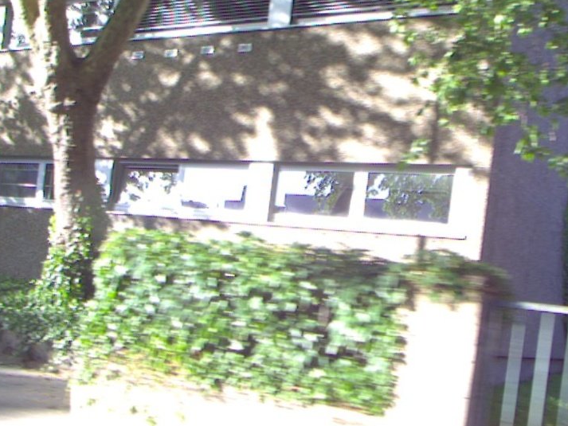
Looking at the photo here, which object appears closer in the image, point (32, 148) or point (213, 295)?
point (213, 295)

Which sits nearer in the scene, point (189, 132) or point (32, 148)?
point (189, 132)

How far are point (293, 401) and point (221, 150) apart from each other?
1162 centimetres

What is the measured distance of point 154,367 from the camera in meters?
5.80

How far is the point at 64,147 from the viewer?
1225 cm

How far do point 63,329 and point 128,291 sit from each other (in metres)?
4.81

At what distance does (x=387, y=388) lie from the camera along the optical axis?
4.83 m

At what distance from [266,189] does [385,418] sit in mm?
11213

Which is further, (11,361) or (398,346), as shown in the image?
(11,361)

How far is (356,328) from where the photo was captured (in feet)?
16.4

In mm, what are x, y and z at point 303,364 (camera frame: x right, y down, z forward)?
(128, 982, 5229)

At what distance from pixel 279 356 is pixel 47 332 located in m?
6.30

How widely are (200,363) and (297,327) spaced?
0.80m

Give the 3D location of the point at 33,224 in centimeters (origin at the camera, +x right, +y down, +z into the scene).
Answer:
(-606, 27, 1908)

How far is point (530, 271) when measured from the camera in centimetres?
1635

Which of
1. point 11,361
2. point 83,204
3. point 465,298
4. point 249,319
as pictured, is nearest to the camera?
point 465,298

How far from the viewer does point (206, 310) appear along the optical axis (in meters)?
5.64

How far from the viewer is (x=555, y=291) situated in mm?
18453

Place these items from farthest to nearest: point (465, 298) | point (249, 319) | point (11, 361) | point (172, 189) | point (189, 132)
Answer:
point (172, 189), point (189, 132), point (11, 361), point (249, 319), point (465, 298)

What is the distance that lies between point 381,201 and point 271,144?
4.08 metres

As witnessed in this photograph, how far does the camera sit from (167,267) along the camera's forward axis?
591 cm

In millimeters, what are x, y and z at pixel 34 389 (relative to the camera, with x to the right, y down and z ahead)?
(-2935, 1991, 9034)

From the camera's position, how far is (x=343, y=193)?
1837 cm
